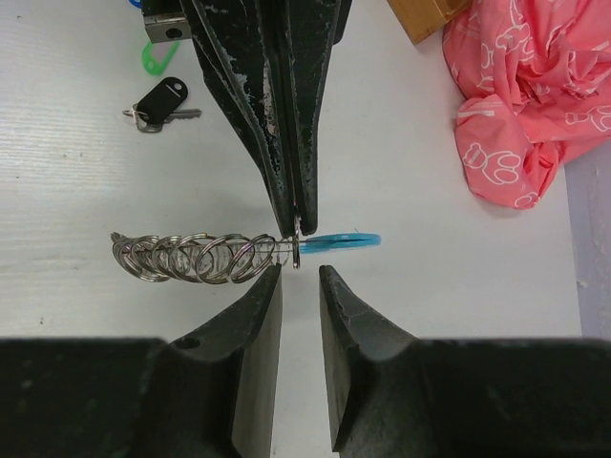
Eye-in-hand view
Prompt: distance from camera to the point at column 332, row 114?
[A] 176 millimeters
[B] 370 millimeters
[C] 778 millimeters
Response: [B] 370 millimeters

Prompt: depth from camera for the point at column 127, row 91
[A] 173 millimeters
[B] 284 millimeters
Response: [B] 284 millimeters

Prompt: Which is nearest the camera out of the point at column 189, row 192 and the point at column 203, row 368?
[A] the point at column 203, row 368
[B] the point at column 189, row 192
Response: [A] the point at column 203, row 368

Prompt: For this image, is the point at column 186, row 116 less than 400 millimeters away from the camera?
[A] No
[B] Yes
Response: [B] Yes

